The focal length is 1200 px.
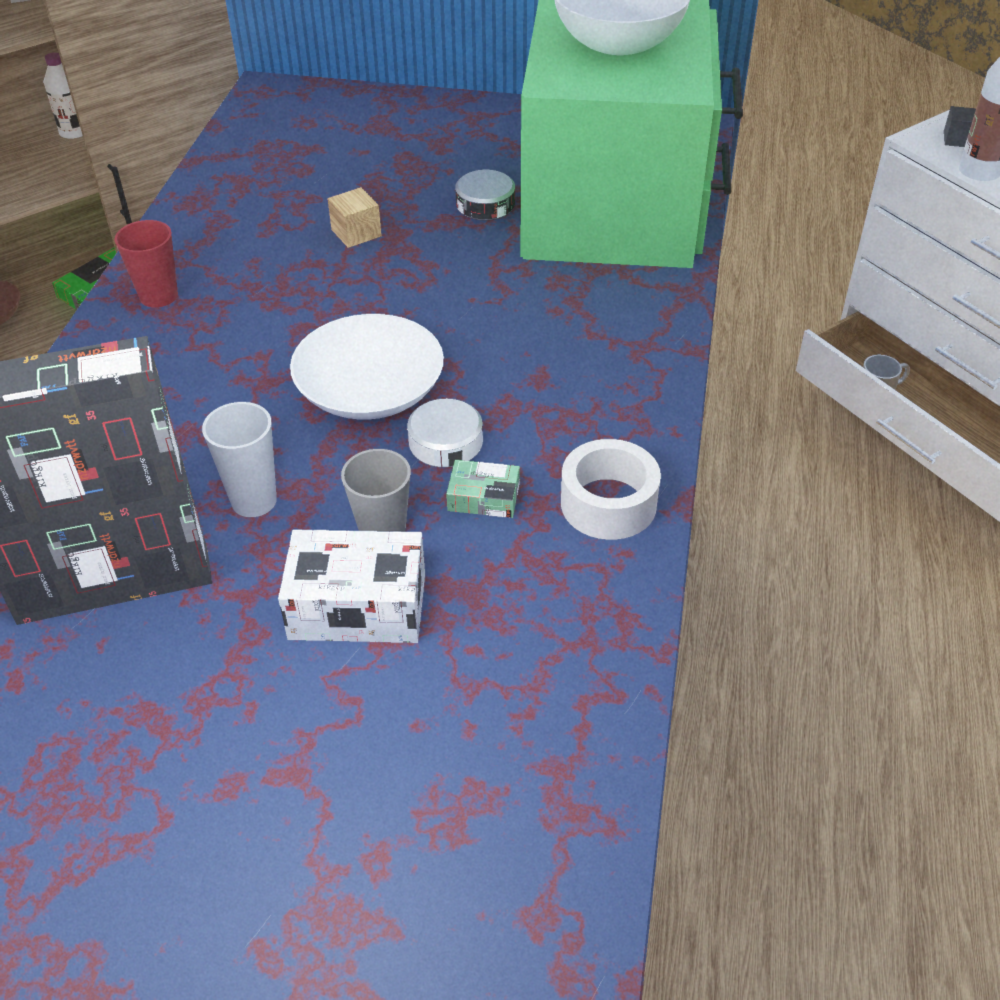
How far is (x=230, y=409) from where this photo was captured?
49.63 inches

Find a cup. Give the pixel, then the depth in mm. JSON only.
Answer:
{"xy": [375, 481], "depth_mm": 1273}

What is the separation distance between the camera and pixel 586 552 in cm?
126.3

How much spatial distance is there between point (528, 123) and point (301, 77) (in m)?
0.668

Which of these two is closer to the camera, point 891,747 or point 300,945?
point 300,945

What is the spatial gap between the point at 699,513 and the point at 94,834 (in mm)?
1681

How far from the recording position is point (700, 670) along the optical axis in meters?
2.237

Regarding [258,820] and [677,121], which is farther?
[677,121]

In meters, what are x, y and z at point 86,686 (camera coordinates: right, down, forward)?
(-0.398, 0.180, 1.151)

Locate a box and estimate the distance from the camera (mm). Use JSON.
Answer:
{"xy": [353, 586], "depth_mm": 1149}

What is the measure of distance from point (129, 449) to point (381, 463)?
27.4 centimetres

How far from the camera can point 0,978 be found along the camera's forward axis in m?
0.958

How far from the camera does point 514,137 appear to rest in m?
1.850

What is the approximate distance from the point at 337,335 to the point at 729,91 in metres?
0.819

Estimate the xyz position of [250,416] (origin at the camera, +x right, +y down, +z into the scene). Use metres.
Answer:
(-0.265, -0.089, 1.268)

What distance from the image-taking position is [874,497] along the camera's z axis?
2.541 m

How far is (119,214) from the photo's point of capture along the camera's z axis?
231.9 centimetres

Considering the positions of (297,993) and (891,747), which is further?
(891,747)

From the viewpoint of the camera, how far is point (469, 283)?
159.1 centimetres
